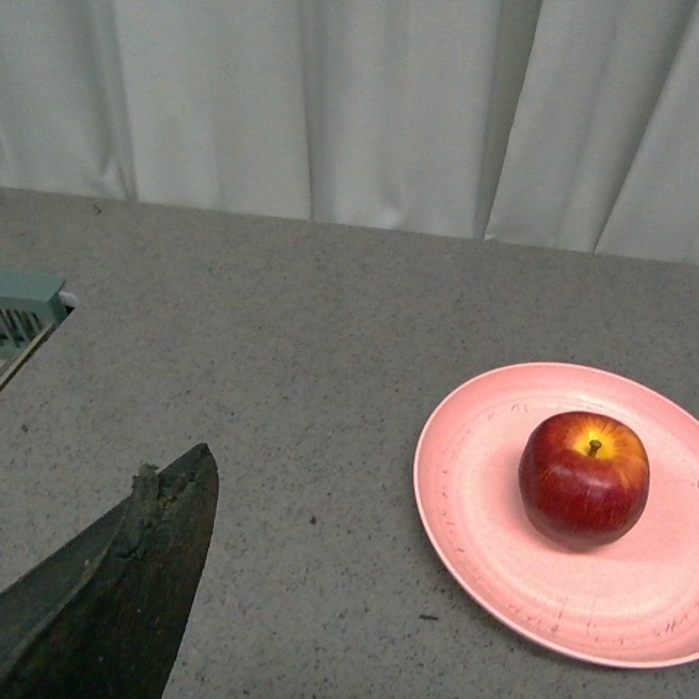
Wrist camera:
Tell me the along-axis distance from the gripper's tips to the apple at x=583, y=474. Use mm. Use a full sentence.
The remaining forward travel before the fingers are even with the apple at x=583, y=474 is 175 mm.
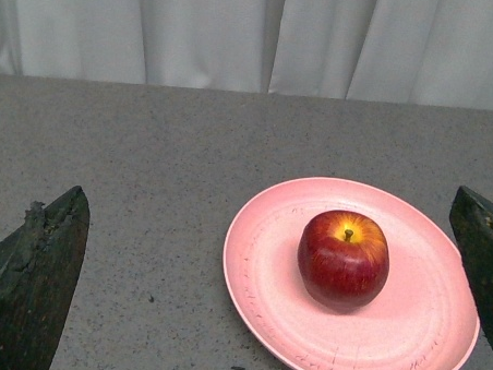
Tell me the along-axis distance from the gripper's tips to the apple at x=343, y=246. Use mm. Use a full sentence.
The remaining forward travel before the fingers are even with the apple at x=343, y=246 is 178 mm.
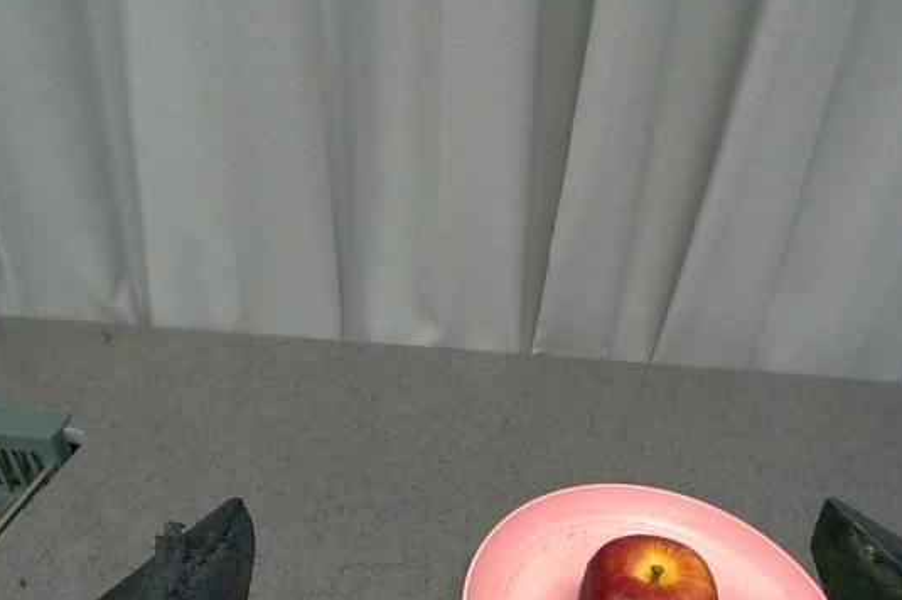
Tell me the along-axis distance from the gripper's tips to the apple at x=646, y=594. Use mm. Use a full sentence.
The remaining forward travel before the fingers are even with the apple at x=646, y=594 is 175 mm.
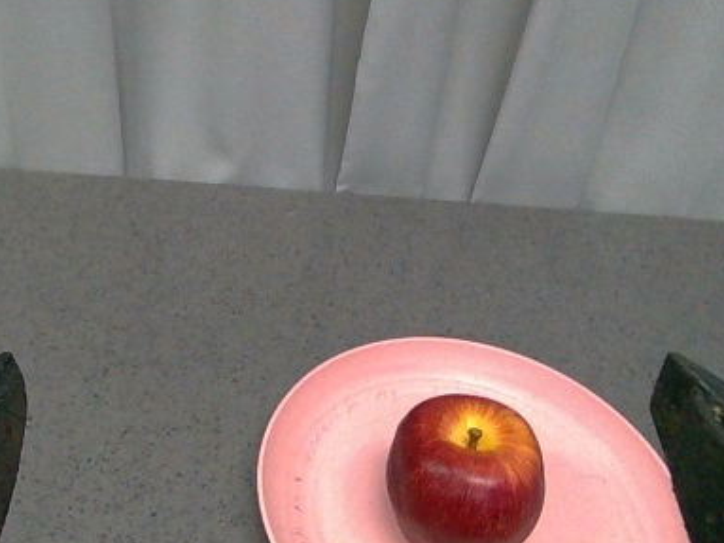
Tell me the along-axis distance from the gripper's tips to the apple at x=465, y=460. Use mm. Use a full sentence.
The remaining forward travel before the fingers are even with the apple at x=465, y=460 is 176 mm.
